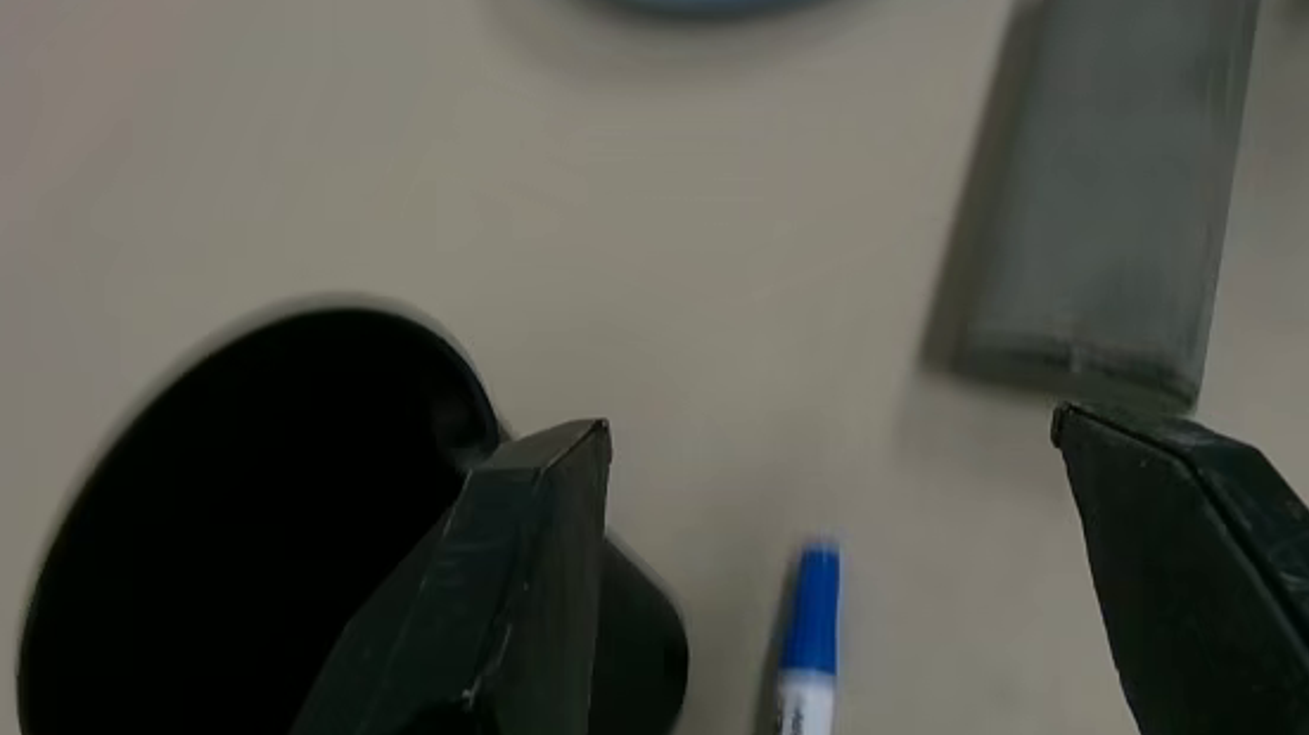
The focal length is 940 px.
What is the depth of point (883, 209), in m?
0.273
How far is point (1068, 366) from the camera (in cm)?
21.5
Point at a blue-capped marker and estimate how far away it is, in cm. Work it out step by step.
Pixel: (812, 653)
Endpoints: (773, 720), (832, 725)
Span in the image = √((832 − 773)² + (725 − 720)²) = 59 px
Physical span ≈ 1.3 cm
Depth = focal length × physical span / span in the image = 940 × 1.3 / 59 = 20.7 cm
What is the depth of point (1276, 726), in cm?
6.4
